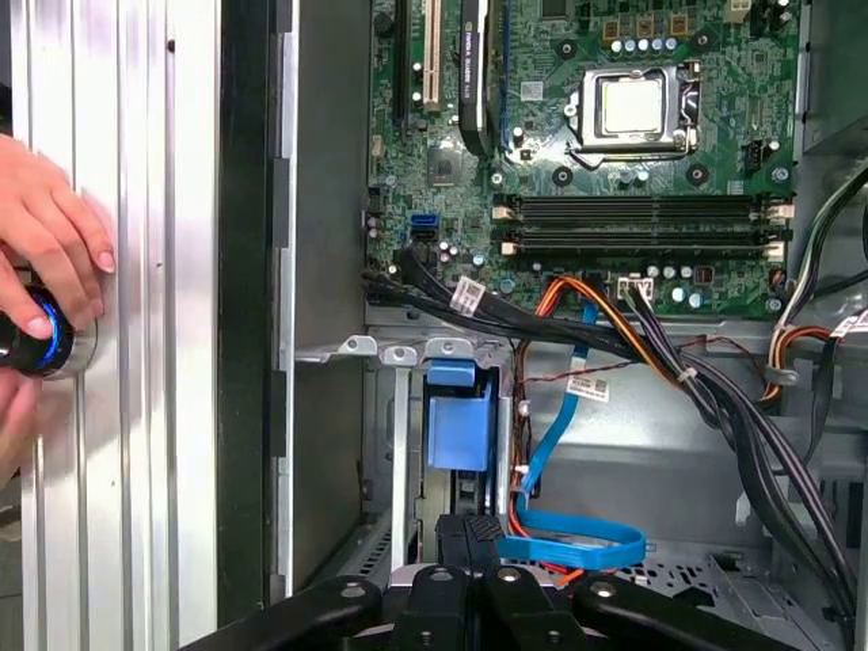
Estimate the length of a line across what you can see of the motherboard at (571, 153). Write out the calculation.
Physical span ≈ 24.5 cm
Edges: (369, 149), (792, 159)
Span in pixels = √((792 - 369)² + (159 - 149)²) = 423 px
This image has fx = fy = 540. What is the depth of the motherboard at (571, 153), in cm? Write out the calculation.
Distance from the camera = focal length · physical span / span in pixels = 540 · 24.5 / 423 = 31.3 cm
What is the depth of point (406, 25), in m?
0.33
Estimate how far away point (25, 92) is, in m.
0.41
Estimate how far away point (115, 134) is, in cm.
39.7
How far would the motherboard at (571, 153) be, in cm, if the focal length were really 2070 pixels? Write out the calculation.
Distance from the camera = focal length · physical span / span in pixels = 2070 · 24.5 / 423 = 119.9 cm
